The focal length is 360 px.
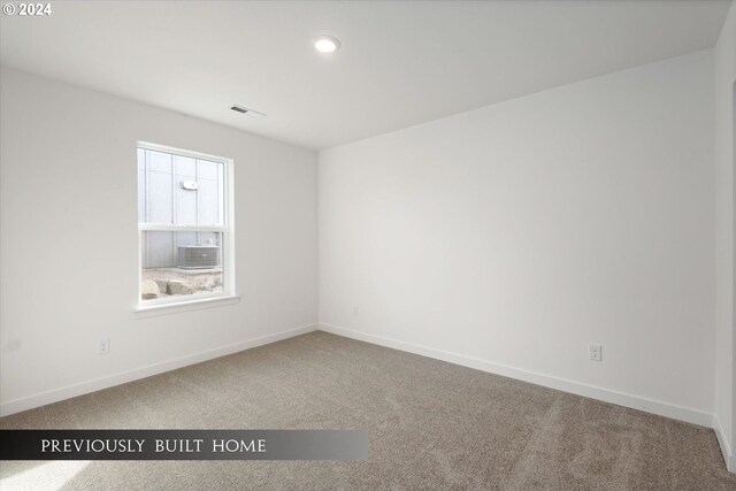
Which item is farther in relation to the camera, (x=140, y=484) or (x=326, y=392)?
(x=326, y=392)

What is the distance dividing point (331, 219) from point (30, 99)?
2950 mm

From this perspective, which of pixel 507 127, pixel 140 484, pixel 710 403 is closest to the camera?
pixel 140 484

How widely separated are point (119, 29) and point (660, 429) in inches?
161

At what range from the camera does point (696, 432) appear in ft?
7.29

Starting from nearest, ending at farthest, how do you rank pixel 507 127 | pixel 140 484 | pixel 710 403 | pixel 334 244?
1. pixel 140 484
2. pixel 710 403
3. pixel 507 127
4. pixel 334 244

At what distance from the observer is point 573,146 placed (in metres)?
2.80

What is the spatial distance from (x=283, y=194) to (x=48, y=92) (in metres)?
2.23

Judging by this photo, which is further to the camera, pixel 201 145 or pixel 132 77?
pixel 201 145

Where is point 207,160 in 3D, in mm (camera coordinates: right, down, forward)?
(-1696, -900, 3779)

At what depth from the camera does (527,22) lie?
2.02 metres

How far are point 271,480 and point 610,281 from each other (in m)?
2.60

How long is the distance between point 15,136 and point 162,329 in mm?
1833

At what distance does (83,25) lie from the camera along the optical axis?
2.02m

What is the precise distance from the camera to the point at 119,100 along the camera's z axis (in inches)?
118

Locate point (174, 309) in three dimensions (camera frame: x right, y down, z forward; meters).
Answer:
(-1.83, 0.61, 3.38)

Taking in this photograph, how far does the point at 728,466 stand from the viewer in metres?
1.88

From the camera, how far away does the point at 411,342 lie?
387cm

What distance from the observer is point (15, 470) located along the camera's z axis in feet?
6.16

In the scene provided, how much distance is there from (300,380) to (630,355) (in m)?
2.57

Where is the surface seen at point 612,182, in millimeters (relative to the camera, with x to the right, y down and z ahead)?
(1798, -465, 2631)

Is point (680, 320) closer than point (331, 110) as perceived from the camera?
Yes

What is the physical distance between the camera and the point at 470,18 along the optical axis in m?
1.99
